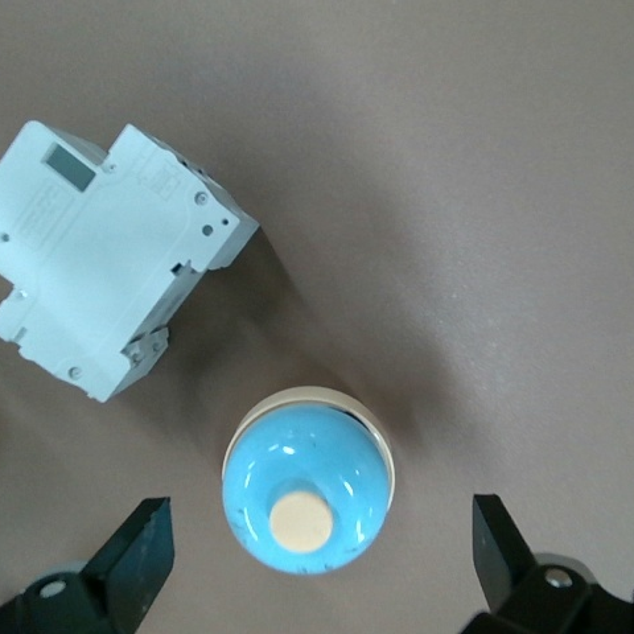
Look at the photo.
Q: How wide should I open the fingers to get around the blue bell @ (307, 495)? A rough figure will do.
A: Close to 2 inches.
Q: Please tell me the depth of the blue bell @ (307, 495) as seen from the camera. A rough figure will do.
A: Looks like 6 inches.
